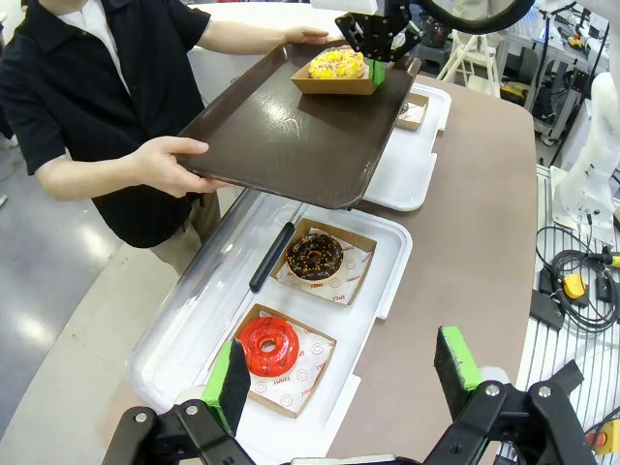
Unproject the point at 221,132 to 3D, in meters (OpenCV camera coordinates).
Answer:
(-0.128, -0.169, 0.527)

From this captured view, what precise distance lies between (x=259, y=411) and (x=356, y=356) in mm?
168

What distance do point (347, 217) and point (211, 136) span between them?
294mm

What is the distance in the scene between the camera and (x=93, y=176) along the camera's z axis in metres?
0.46

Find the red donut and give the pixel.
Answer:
(268,347)

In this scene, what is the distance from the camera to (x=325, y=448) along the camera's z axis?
432mm

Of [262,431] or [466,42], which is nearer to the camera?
[262,431]

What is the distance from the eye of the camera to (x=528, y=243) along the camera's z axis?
64.9cm

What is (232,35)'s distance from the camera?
25.52 inches

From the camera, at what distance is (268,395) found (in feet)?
1.54

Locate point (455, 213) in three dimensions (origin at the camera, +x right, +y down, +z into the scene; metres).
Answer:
(0.326, -0.056, 0.702)

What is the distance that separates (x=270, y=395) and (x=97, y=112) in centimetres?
53.1

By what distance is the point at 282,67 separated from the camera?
63.3cm

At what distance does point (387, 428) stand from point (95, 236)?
1.94 metres

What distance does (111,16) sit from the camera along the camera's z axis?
1.448ft

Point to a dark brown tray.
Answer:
[282,136]

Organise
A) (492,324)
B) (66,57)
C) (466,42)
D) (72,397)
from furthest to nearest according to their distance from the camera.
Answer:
(466,42), (72,397), (492,324), (66,57)

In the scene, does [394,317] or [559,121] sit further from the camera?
[559,121]

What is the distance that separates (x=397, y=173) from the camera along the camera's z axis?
0.76 meters
